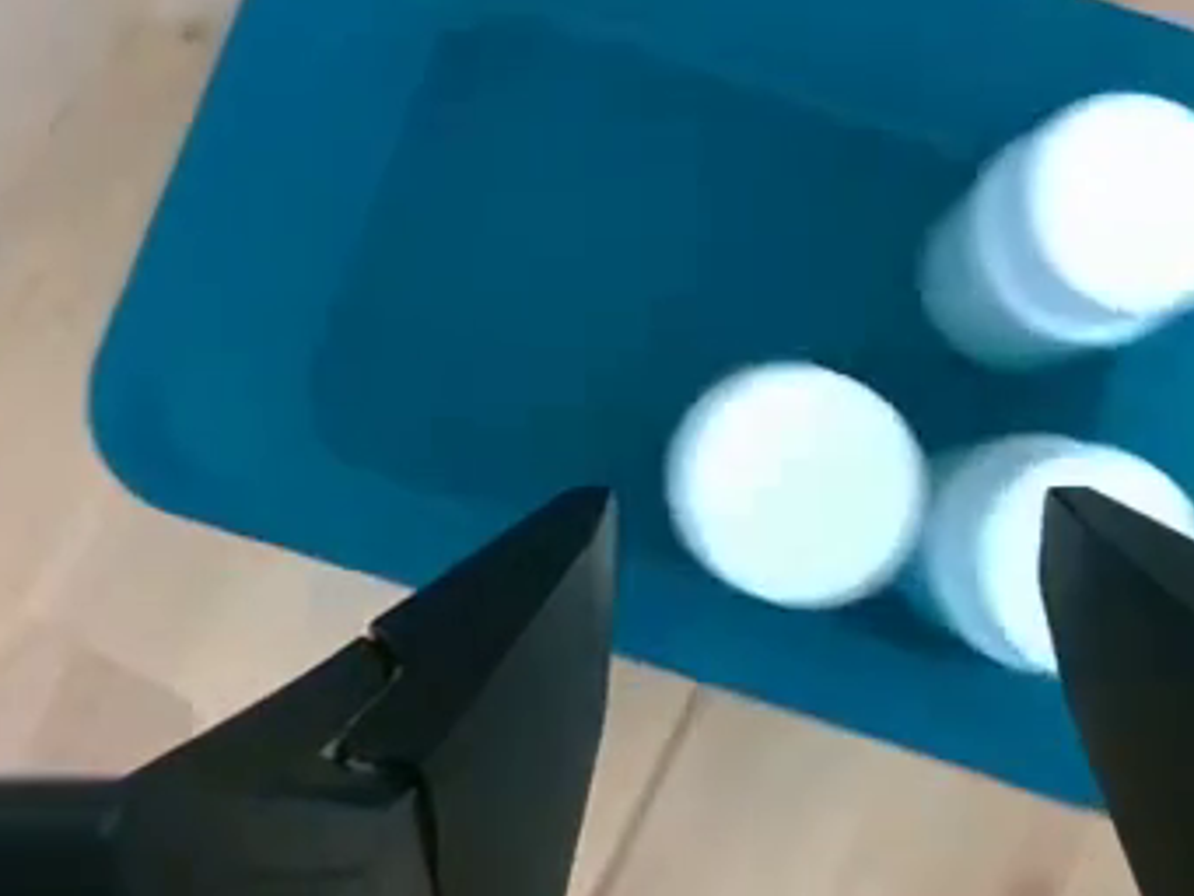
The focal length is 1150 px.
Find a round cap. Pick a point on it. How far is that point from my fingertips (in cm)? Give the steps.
Where the fingertips would meet: pixel (856, 548), depth: about 10.9 cm
Round cap: pixel (796, 460), depth: about 17.2 cm
Ahead = object depth - fingertip depth = 17.2 - 10.9 = 6.3 cm
Right of the fingertips: about -0.3 cm
Down from the fingertips: about -0.3 cm
Straight-line distance = sqrt(ahead^2 + right^2 + down^2) = sqrt(6.3^2 + (-0.3)^2 + (-0.3)^2) = 6.3 cm
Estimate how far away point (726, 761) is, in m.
0.237
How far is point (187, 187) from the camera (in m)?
0.179
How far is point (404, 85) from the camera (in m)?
0.240
